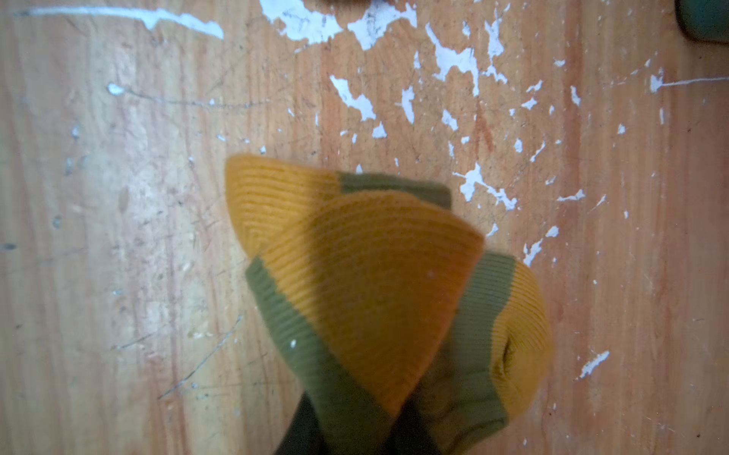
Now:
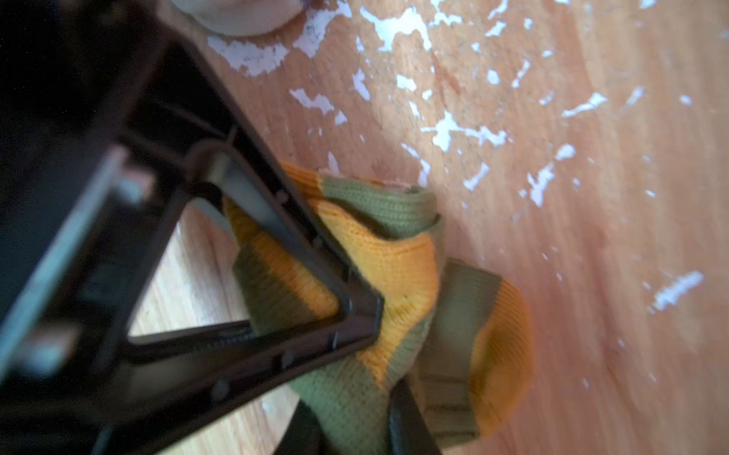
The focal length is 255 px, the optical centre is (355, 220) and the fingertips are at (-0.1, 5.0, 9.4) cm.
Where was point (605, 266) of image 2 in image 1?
[557, 337]
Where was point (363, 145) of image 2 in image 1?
[396, 170]
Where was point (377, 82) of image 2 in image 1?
[424, 108]
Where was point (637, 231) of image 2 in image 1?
[581, 311]
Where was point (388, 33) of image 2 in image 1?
[445, 62]
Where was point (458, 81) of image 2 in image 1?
[492, 138]
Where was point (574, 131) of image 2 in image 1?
[561, 216]
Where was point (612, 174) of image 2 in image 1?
[576, 260]
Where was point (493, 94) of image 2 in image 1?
[515, 162]
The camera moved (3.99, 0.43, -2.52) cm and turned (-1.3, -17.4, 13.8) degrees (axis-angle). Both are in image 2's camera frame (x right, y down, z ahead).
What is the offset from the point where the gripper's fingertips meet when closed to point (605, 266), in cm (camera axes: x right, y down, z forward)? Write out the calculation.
In image 1: (557, 337)
Lens distortion: small
With the camera's turn undone = (557, 337) rotated by (1.3, 17.4, -13.8) degrees = (762, 293)
Disparity in x = 762 - 605 = 157 px
Pixels from centre = 762 - 355 = 407 px
Depth = (focal length · move right - pixels from centre · move ahead) / disparity = (255 · 3.99 - 407 · (-2.52)) / 157 = (1017.45 - (-1025.64)) / 157 = 2043.09 / 157 = 13.0 cm
Right of the camera ≈ 12.7 cm
Down from the camera ≈ 2.2 cm
Offset = (right, down, depth) - fingertips = (12.7, 2.2, 13.0) - (-0.1, 5.0, 9.4) = (12.8, -2.8, 3.6) cm
Would closing now pinch that exact spot? no
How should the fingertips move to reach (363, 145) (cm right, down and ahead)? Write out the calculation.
In image 1: (396, 170)
Lens distortion: small
With the camera's turn undone = (396, 170) rotated by (1.3, 17.4, -13.8) degrees = (466, 140)
Disparity in x = 466 - 363 = 103 px
Pixels from centre = 466 - 355 = 111 px
Depth = (focal length · move right - pixels from centre · move ahead) / disparity = (255 · 3.99 - 111 · (-2.52)) / 103 = (1017.45 - (-279.72)) / 103 = 1297.17 / 103 = 12.6 cm
Right of the camera ≈ 0.4 cm
Down from the camera ≈ -3.4 cm
Offset = (right, down, depth) - fingertips = (0.4, -3.4, 12.6) - (-0.1, 5.0, 9.4) = (0.5, -8.4, 3.2) cm
Would closing now pinch that exact spot? no
